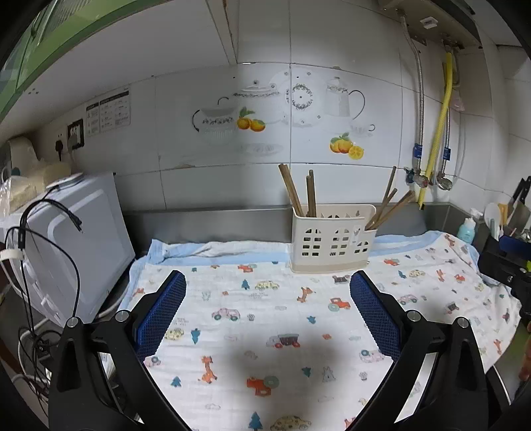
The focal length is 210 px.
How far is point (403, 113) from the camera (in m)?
0.44
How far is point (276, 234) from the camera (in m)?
0.53
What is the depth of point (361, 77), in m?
0.40
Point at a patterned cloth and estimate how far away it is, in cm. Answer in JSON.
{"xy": [264, 346], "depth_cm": 28.1}
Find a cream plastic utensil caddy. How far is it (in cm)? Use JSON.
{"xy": [325, 243], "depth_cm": 41.4}
